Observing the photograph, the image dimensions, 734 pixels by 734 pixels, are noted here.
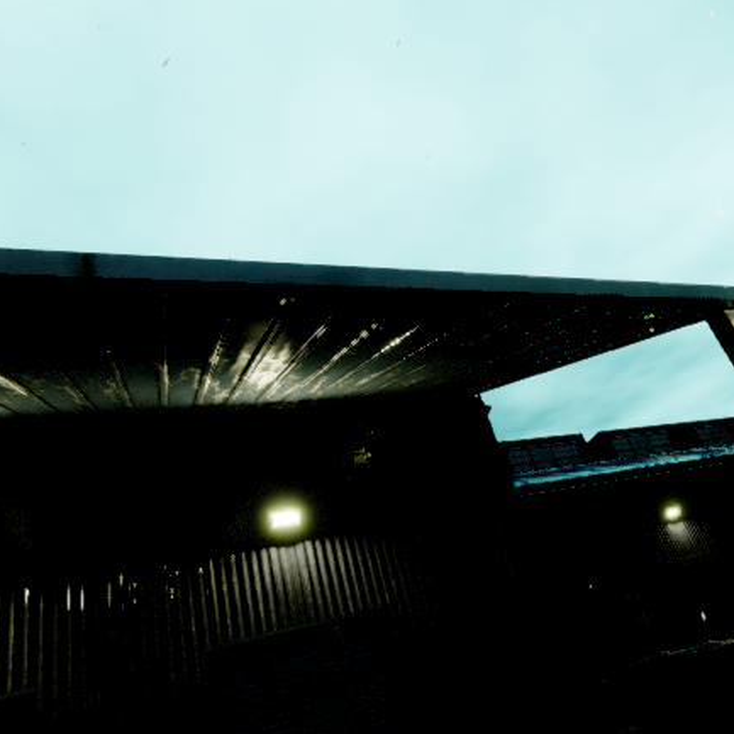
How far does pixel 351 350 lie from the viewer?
20.5 feet

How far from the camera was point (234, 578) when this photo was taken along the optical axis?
8.65 m

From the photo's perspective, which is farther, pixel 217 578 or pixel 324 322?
pixel 217 578

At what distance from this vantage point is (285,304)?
446 centimetres

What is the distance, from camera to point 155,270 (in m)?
3.97

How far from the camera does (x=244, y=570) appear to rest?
877cm

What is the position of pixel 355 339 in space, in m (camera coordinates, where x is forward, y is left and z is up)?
(5.81, 0.10, 0.27)

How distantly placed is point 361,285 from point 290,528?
20.1 feet

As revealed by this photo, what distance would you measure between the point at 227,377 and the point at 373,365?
1847mm

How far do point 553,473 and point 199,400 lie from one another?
10226mm

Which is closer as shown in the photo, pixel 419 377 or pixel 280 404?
pixel 419 377

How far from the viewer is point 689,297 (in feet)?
18.7

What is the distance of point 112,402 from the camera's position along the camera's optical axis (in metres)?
8.07

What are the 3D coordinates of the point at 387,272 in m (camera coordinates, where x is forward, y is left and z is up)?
(4.57, -0.19, 0.76)

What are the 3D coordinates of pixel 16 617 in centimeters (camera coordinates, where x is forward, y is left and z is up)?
(771, 480, -348)

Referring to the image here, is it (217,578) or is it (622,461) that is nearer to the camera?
(217,578)

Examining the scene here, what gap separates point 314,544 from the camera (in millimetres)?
9281

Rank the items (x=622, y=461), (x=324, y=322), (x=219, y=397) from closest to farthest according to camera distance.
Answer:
(x=324, y=322)
(x=219, y=397)
(x=622, y=461)

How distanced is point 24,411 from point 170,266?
17.7 feet

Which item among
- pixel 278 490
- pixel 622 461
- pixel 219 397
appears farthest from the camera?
pixel 622 461

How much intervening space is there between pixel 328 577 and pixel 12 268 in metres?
6.92

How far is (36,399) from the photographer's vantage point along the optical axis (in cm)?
728

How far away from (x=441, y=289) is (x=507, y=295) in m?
0.71
